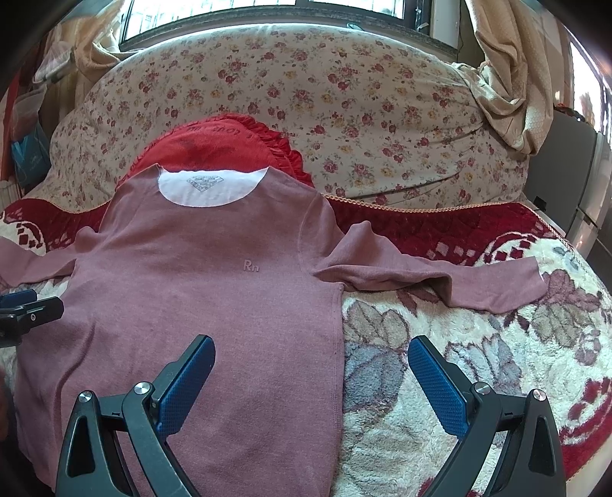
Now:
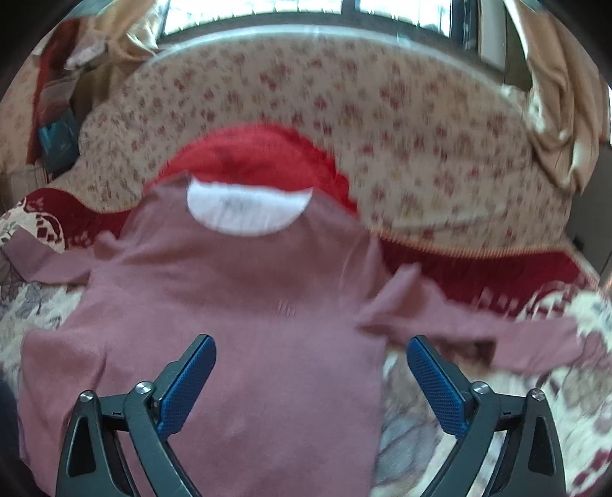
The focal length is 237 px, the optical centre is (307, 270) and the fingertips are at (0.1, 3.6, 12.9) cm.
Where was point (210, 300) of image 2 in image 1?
[185, 266]
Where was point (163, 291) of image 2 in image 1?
[143, 266]
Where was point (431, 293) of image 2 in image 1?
[384, 244]
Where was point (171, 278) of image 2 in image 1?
[149, 254]
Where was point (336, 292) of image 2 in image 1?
[296, 248]
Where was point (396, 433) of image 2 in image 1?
[361, 360]
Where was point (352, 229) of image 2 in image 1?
[305, 194]
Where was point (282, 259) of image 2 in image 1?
[245, 224]
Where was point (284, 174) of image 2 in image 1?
[242, 155]
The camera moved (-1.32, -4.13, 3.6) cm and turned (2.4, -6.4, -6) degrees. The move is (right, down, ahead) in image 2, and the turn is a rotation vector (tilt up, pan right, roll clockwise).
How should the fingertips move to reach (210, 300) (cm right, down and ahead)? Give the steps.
Match in image 1: (185, 266)
Lens distortion: too large to triangulate
Depth by eye ~ 25.1 cm
Right of the camera ~ -11.0 cm
Down from the camera ~ 3.3 cm
From the fingertips = (right, down, depth) - fingertips = (-11.0, 3.3, 25.1) - (0.1, 3.6, 12.9) = (-11.1, -0.3, 12.2) cm
Would the fingertips close on that exact spot? no
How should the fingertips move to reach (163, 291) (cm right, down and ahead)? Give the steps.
Match in image 1: (143, 266)
Lens distortion: too large to triangulate
Depth by eye ~ 24.7 cm
Right of the camera ~ -17.4 cm
Down from the camera ~ 2.6 cm
From the fingertips = (right, down, depth) - fingertips = (-17.4, 2.6, 24.7) - (0.1, 3.6, 12.9) = (-17.5, -1.0, 11.8) cm
Would the fingertips close on that exact spot? no
